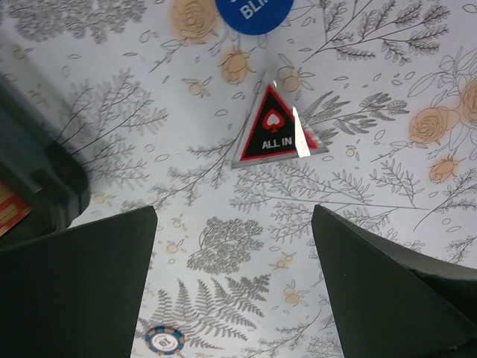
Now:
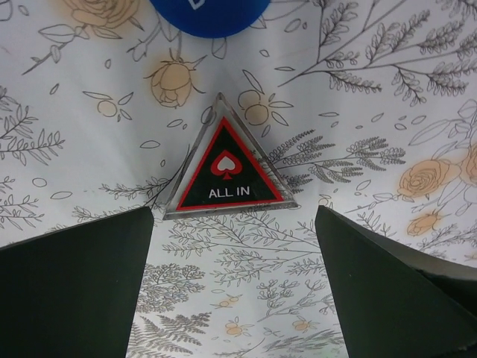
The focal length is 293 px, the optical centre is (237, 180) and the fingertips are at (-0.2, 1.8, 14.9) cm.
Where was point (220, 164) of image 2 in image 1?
[268, 120]
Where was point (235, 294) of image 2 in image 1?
[289, 253]
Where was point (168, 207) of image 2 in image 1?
[233, 160]
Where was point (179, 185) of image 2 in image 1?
[241, 141]
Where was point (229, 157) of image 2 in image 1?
[275, 114]
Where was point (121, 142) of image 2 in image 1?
[203, 112]
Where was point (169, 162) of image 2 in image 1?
[234, 126]
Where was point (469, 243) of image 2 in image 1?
out of view
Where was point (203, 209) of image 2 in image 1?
[259, 159]
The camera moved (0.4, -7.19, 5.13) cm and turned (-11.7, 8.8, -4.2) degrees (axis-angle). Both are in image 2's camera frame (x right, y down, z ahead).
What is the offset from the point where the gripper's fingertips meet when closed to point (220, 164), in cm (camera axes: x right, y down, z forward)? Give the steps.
Same point in image 1: (268, 120)
Lens distortion: small
Corrected for the turn = (268, 120) rotated by (11.7, -8.8, 4.2) degrees = (230, 55)
Shift in y = 55 − 164 = -109 px
Pixels from centre = 55 − 180 = -125 px
Depth = (focal length × move down − pixels from centre × move ahead) / shift = (293 × (-7.19) − (-125) × 5.13) / (-109) = (-2106.67 − (-641.25)) / (-109) = -1465.42 / (-109) = 13.4 cm
Right of the camera = (x − centre x) × depth / focal length = (220 − 237) × 13.4 / 293 = -0.8 cm
Down from the camera = (y − centre y) × depth / focal length = (164 − 180) × 13.4 / 293 = -0.7 cm
From the fingertips = (right, down, depth) − fingertips = (-0.8, -0.7, 13.4) − (-0.2, 1.8, 14.9) = (-0.6, -2.5, -1.5) cm
Is that point where the fingertips would close? no
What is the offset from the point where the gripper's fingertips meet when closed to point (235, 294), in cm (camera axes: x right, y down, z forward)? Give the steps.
Same point in image 1: (289, 253)
Lens distortion: small
Corrected for the turn = (289, 253) rotated by (11.7, -8.8, 4.2) degrees = (239, 193)
Shift in y = 193 − 294 = -101 px
Pixels from centre = 193 − 180 = 13 px
Depth = (focal length × move down − pixels from centre × move ahead) / shift = (293 × (-7.19) − 13 × 5.13) / (-101) = (-2106.67 − 66.69) / (-101) = -2173.36 / (-101) = 21.5 cm
Right of the camera = (x − centre x) × depth / focal length = (235 − 237) × 21.5 / 293 = -0.1 cm
Down from the camera = (y − centre y) × depth / focal length = (294 − 180) × 21.5 / 293 = 8.4 cm
From the fingertips = (right, down, depth) − fingertips = (-0.1, 8.4, 21.5) − (-0.2, 1.8, 14.9) = (0.1, 6.6, 6.6) cm
Is that point where the fingertips would close? no
